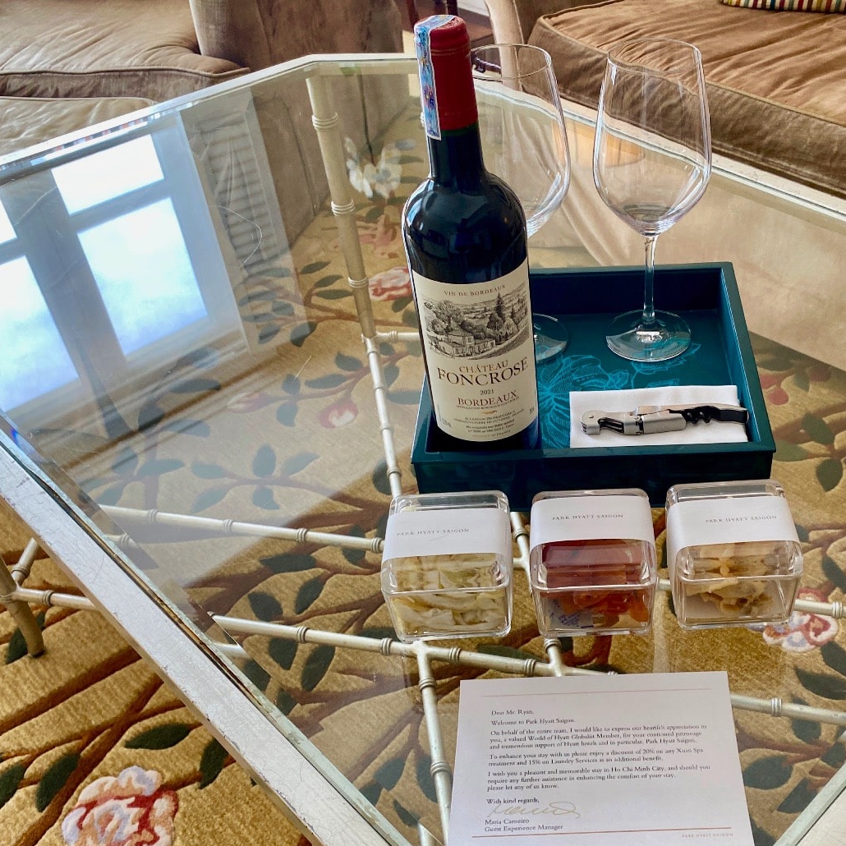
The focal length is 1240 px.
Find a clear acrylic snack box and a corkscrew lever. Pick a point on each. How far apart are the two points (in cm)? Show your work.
Clear acrylic snack box: at (448, 565), depth ≈ 75.7 cm
Corkscrew lever: at (660, 418), depth ≈ 85.4 cm
Offset across the image ≈ 16.6 cm
Depth offset = 85.4 - 75.7 = 9.7 cm
Distance = √(offset across the image² + depth offset²) = √(16.6² + 9.7²) = 19.2 cm
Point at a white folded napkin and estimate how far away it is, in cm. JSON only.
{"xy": [654, 398], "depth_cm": 88.9}
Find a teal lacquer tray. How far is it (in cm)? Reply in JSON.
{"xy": [618, 374], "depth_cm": 94.7}
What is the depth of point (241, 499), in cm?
90.3
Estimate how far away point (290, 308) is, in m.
1.083
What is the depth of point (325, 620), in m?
0.802
